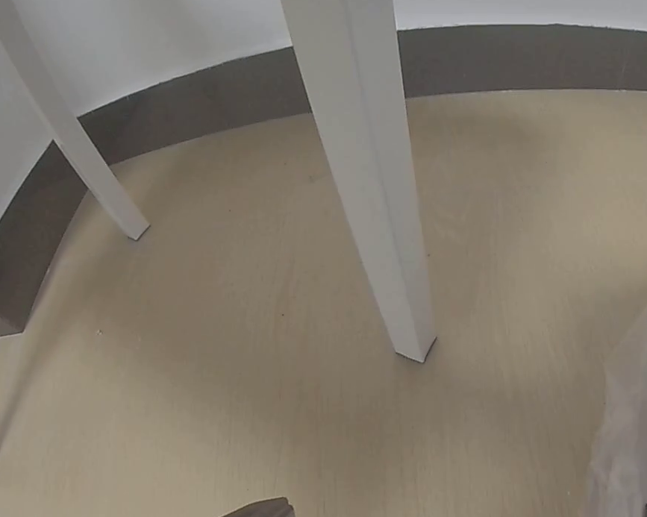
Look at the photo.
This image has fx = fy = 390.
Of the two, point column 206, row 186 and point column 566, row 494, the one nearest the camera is point column 566, row 494.
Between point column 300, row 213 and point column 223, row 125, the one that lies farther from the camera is point column 223, row 125.
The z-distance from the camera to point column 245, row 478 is 26.4 centimetres.
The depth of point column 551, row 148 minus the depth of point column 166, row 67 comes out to -12.3 centimetres.
